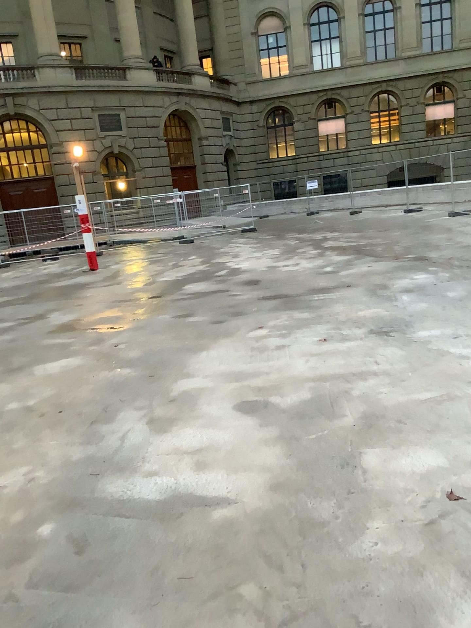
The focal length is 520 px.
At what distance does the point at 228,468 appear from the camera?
2855 mm

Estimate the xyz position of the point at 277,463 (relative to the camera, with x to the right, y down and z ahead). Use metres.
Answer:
(0.23, 0.85, 2.84)

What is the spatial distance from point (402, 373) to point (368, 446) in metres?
1.11

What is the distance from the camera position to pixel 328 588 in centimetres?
196

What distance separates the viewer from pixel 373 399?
343cm

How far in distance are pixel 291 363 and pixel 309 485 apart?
179 centimetres

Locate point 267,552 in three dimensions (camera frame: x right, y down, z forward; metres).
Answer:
(0.14, 1.03, 2.20)

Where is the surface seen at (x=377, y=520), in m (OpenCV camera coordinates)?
(0.63, 0.94, 2.29)

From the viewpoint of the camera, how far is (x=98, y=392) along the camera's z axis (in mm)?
4180

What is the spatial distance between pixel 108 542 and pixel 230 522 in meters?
0.57

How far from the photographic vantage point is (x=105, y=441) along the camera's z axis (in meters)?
3.34

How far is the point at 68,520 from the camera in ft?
8.49

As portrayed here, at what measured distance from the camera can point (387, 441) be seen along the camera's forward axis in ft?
9.47

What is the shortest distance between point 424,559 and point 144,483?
1.46m

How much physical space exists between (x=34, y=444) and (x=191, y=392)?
1.15 meters

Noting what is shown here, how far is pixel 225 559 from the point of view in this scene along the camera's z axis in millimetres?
2186

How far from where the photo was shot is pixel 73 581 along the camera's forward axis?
2.17m
